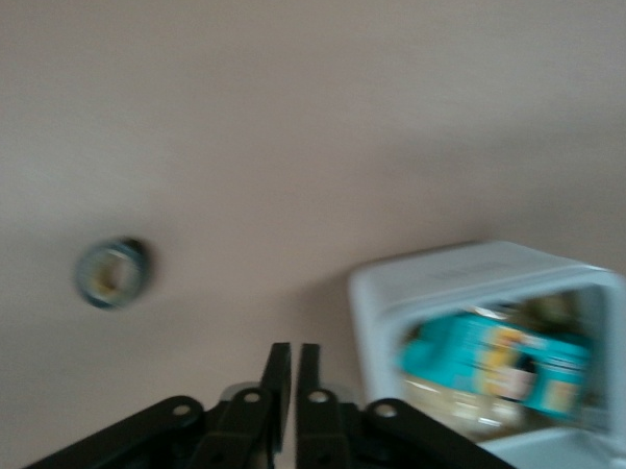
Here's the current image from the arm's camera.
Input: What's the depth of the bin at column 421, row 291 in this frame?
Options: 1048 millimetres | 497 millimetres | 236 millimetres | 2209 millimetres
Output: 236 millimetres
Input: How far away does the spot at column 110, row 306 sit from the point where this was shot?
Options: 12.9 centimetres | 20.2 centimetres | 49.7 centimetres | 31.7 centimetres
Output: 31.7 centimetres
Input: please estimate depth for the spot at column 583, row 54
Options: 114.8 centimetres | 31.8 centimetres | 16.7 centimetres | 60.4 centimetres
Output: 31.8 centimetres
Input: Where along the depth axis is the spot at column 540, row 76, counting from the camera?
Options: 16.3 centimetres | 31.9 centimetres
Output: 31.9 centimetres
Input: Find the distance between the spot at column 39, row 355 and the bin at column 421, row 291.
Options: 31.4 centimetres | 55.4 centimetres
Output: 31.4 centimetres
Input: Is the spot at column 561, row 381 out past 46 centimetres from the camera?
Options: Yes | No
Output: No
